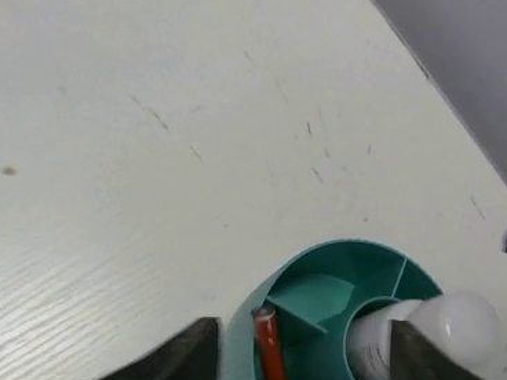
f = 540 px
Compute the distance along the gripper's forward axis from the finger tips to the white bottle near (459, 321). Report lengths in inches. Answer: 2.1 inches
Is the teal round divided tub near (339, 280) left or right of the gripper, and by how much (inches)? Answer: 0.7 inches right
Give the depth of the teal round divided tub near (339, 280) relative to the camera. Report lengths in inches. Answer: 15.9 inches
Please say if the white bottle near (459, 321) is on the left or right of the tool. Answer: Right
